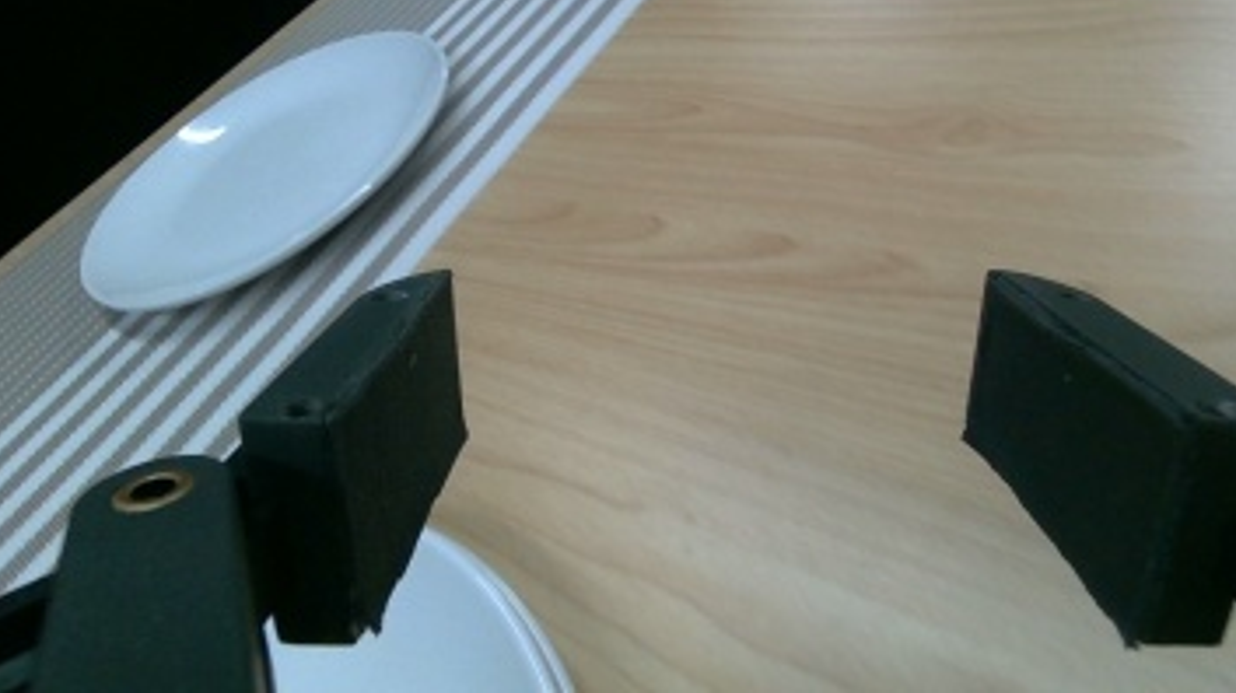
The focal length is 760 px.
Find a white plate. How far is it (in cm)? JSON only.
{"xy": [264, 169], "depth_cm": 40.8}
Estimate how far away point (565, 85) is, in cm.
35.7
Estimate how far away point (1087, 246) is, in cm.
20.2
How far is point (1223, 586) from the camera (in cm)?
6.7
